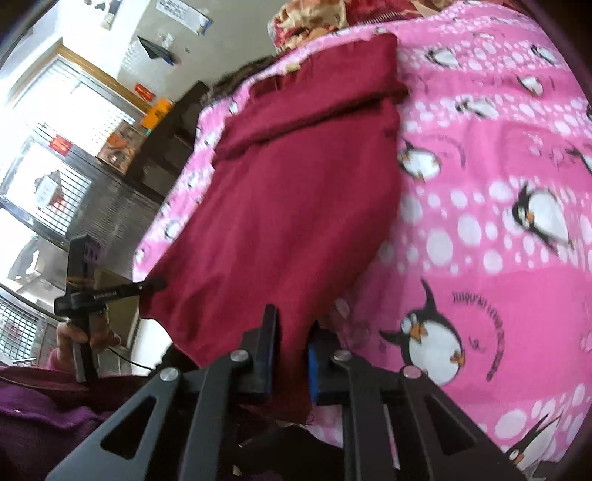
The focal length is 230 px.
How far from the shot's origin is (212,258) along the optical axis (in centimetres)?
26.9

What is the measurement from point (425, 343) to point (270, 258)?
0.478 feet

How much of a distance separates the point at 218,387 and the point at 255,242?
0.582 ft

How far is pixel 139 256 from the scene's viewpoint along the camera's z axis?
1.529ft

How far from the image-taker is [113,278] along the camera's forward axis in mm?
1868

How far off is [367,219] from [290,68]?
397 millimetres

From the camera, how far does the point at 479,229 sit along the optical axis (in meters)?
0.101

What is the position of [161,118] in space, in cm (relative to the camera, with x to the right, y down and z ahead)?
(-96.4, -104.4, 133.3)

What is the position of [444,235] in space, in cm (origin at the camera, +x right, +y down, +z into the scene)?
(10.1, -1.1, 11.8)

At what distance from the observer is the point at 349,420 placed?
0.050 m

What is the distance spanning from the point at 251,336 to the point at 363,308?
0.078 metres

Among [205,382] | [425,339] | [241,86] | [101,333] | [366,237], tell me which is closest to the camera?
[205,382]

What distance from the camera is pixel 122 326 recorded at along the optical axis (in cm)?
195.2

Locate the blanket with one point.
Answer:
[500,185]

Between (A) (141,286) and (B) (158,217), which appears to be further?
(B) (158,217)

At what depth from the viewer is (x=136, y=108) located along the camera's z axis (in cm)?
174.1

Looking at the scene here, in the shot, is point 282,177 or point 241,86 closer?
point 282,177

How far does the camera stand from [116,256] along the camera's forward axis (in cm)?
189.9
